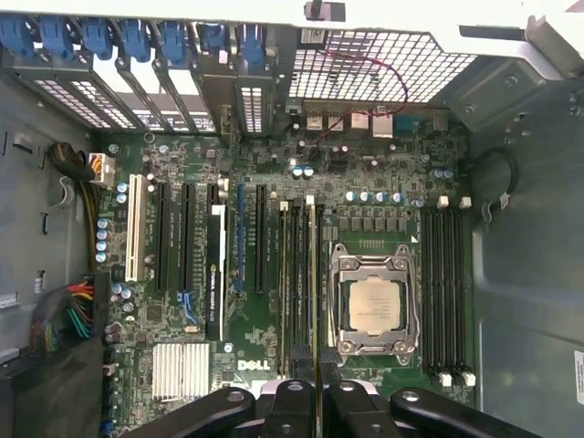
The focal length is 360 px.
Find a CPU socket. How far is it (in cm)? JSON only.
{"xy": [371, 305], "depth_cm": 30.2}
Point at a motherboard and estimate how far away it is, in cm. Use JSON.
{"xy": [250, 248], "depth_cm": 30.7}
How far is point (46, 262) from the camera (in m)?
0.24
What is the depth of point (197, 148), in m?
0.31
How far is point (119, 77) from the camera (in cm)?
21.2
